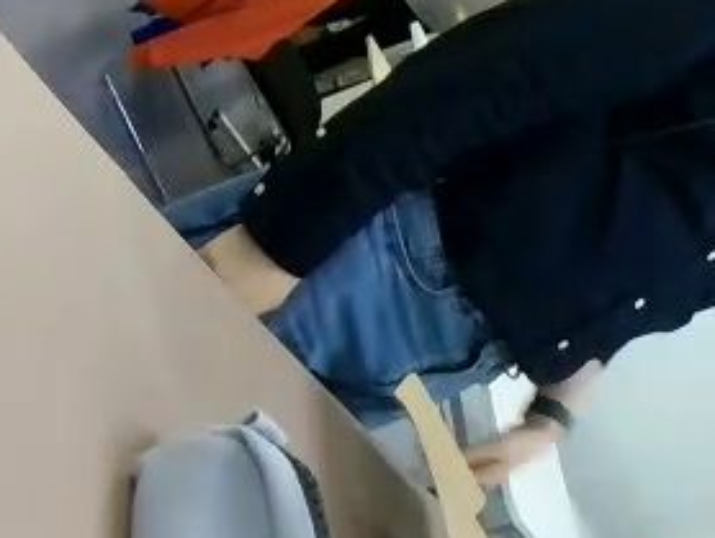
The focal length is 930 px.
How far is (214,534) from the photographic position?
15.86 inches

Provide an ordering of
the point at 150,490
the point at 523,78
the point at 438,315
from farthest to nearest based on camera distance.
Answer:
the point at 438,315
the point at 523,78
the point at 150,490

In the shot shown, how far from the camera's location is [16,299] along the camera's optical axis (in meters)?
0.407

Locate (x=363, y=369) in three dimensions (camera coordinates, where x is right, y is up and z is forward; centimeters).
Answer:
(0.6, -9.9, 92.1)

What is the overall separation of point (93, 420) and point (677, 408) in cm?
269.9

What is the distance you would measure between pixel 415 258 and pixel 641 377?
2046mm

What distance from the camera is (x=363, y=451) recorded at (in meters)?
0.770

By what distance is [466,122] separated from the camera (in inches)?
31.45

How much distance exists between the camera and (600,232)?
848mm

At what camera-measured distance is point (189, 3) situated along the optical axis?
91.68 inches

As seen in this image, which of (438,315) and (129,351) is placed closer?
(129,351)

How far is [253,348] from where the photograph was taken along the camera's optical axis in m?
0.637

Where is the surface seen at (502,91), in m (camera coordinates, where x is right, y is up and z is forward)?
(0.121, 0.154, 0.788)

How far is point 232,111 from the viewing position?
299.1 cm

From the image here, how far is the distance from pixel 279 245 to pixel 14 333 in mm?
440

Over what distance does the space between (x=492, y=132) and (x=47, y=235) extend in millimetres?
458

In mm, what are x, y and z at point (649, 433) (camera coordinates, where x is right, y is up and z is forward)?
(964, -537, 2950)

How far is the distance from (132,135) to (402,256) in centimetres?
161.0

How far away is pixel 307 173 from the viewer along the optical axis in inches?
32.55

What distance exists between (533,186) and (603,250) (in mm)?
89

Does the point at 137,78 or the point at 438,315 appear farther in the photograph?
the point at 137,78

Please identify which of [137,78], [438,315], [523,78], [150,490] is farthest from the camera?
[137,78]

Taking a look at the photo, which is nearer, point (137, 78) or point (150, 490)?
point (150, 490)
